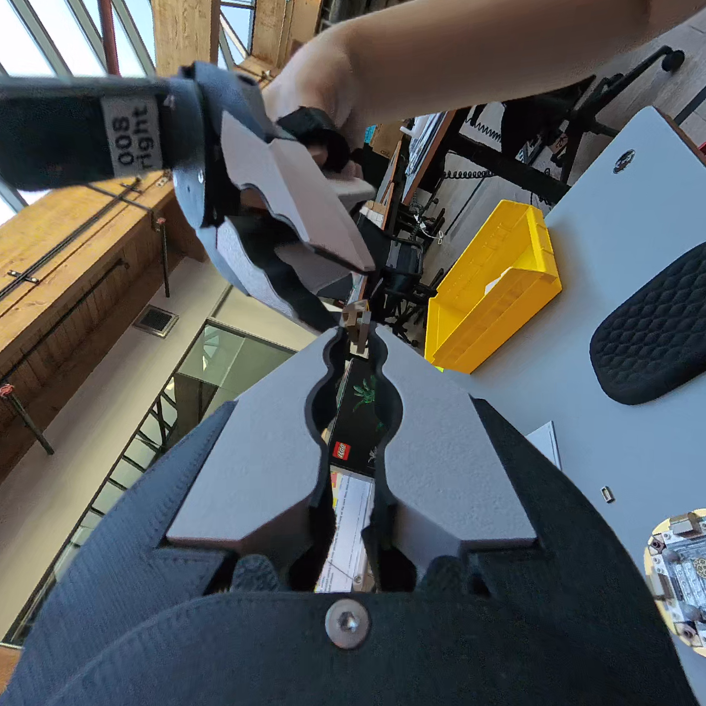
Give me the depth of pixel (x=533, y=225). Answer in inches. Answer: Depth: 25.8 inches.
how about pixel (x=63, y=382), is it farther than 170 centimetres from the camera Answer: yes
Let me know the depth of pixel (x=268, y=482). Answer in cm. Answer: Approximately 7.4 centimetres.
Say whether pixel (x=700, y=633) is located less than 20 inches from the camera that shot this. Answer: yes
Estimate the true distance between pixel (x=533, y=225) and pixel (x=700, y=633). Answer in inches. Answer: About 22.9 inches, straight-line.
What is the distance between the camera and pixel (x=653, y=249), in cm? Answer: Its depth is about 45.8 centimetres.
